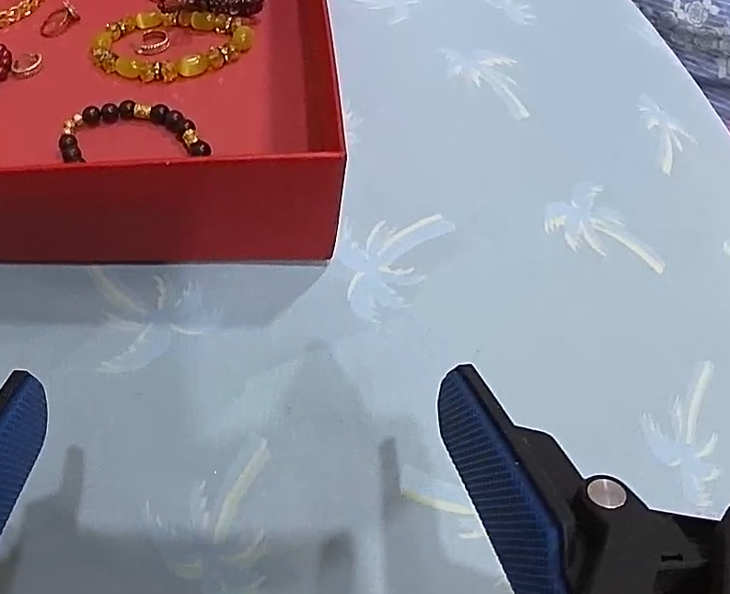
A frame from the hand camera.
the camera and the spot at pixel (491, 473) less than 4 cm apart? no
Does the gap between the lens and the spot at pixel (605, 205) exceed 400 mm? no
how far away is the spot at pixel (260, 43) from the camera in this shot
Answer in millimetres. I'd say 257 mm.
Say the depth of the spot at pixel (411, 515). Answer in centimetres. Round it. Maybe 16 cm.
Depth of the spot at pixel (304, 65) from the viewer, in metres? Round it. About 0.25 m.
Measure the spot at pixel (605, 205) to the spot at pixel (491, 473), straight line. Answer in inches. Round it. Looks like 7 in.
